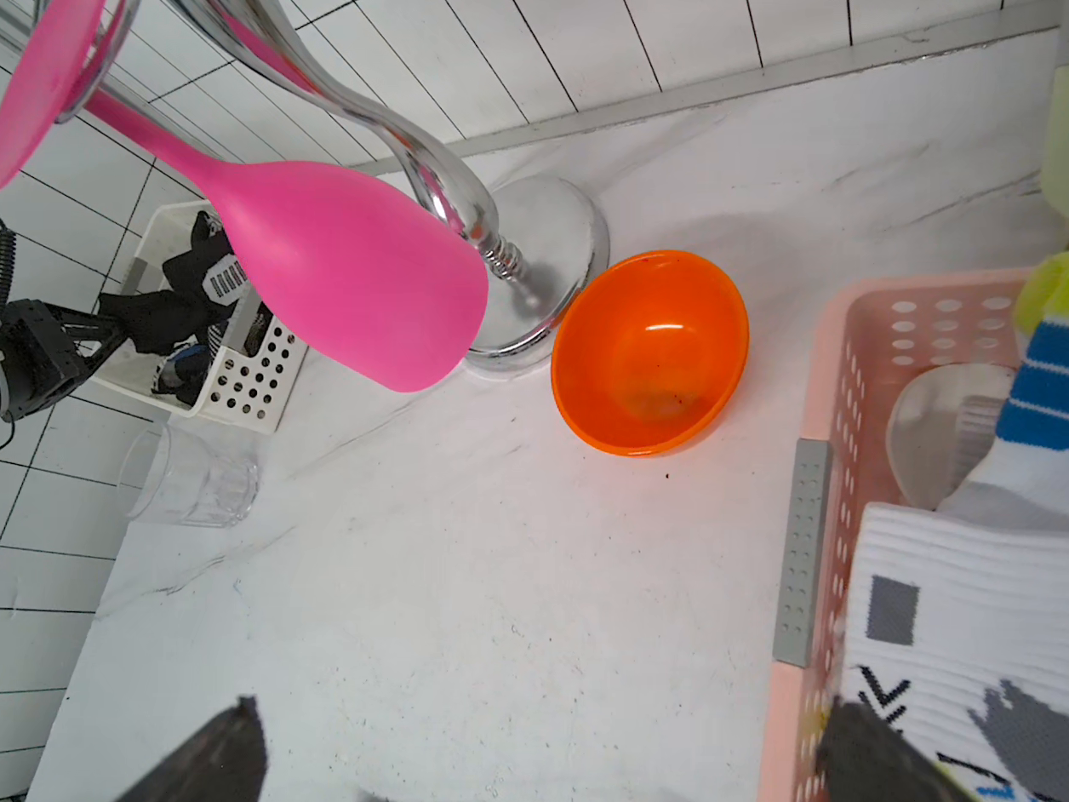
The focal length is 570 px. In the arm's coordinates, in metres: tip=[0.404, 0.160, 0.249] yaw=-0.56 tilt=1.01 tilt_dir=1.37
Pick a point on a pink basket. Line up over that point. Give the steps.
Pink basket: at (787, 745)
Going straight down, the gripper lands at: (772, 721)
Gap right in the image ≈ 0.017 m
Gap up in the image ≈ -0.006 m
Image right, in the arm's axes = (cos(yaw), sin(yaw)) = (cos(-0.56), sin(-0.56)) = (0.847, -0.531)
Image up, in the arm's axes = (-sin(yaw), cos(yaw)) = (0.531, 0.847)
Move = gap right × image right + gap up × image up = 0.017 × (0.847, -0.531) + (-0.006) × (0.531, 0.847) = (0.011, -0.014) m
Target = tip + move = (0.404, 0.160) + (0.011, -0.014) = (0.415, 0.146) m
Length of the move = √(0.011² + (-0.014)²) = 0.018 m
Lined up before the move (within 0.02 m)? 0.018 < 0.02, so yes
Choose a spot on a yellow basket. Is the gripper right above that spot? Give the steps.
Yellow basket: at (1062, 142)
Going straight down, the gripper lands at: (772, 721)
Gap right in the image ≈ 0.148 m
Gap up in the image ≈ 0.182 m
Image right, in the arm's axes = (cos(yaw), sin(yaw)) = (cos(-0.56), sin(-0.56)) = (0.847, -0.531)
Image up, in the arm's axes = (-sin(yaw), cos(yaw)) = (0.531, 0.847)
Move = gap right × image right + gap up × image up = 0.148 × (0.847, -0.531) + 0.182 × (0.531, 0.847) = (0.222, 0.076) m
Target = tip + move = (0.404, 0.160) + (0.222, 0.076) = (0.626, 0.236) m
Length of the move = √(0.222² + 0.076²) = 0.235 m
Lined up (within 0.02 m)? 0.235 ≥ 0.02, so no
